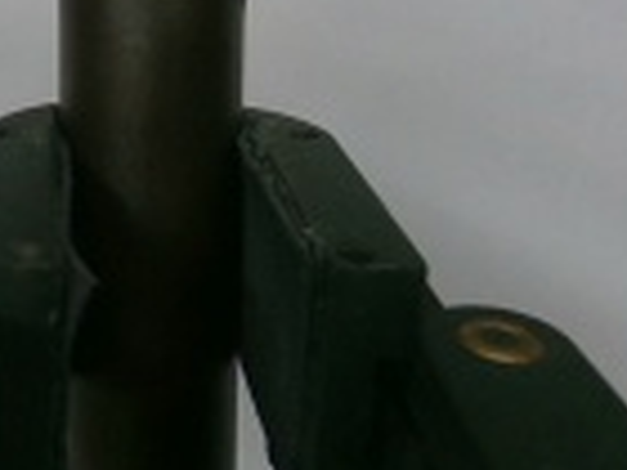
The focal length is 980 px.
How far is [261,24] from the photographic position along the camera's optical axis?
198 mm

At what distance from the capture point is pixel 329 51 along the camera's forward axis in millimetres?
198

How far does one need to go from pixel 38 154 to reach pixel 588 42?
15.1 cm

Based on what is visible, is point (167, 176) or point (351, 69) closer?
point (167, 176)

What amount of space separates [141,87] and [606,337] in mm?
131

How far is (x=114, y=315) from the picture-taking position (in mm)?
82

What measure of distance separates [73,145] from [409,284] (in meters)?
0.030

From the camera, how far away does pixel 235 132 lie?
8.4 cm

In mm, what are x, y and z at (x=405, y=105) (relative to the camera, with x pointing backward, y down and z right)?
(-197, -25, 17)

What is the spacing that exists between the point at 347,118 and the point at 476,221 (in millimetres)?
30

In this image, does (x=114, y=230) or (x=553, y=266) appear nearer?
(x=114, y=230)

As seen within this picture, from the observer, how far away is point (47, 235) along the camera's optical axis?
0.224 ft

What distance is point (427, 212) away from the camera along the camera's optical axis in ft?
0.628

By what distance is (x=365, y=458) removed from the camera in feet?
0.253

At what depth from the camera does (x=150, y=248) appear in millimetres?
80

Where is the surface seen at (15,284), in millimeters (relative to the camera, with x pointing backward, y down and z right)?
(-66, 4, -21)

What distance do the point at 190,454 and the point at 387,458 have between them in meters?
0.018

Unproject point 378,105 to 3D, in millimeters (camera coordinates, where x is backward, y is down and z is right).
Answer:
(-196, -25, 12)

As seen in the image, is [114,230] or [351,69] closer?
[114,230]

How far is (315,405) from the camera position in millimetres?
74
